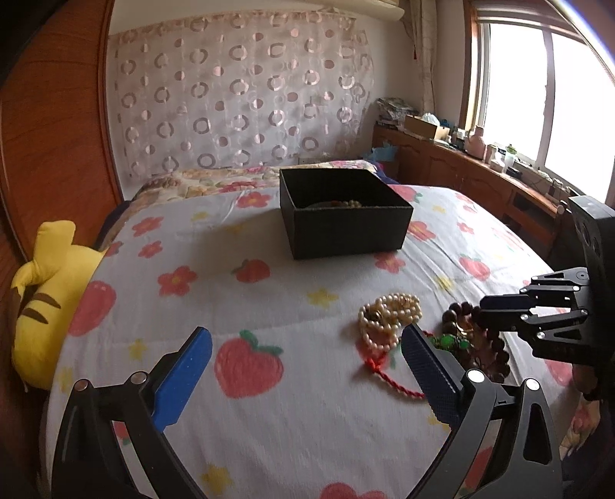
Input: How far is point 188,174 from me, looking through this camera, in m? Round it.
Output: 1.13 m
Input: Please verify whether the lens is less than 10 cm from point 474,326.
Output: no
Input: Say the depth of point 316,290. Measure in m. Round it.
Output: 0.21 m
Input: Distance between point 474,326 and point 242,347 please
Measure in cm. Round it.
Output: 20 cm
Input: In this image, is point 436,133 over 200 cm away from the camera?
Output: no
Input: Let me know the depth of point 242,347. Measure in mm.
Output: 160 mm
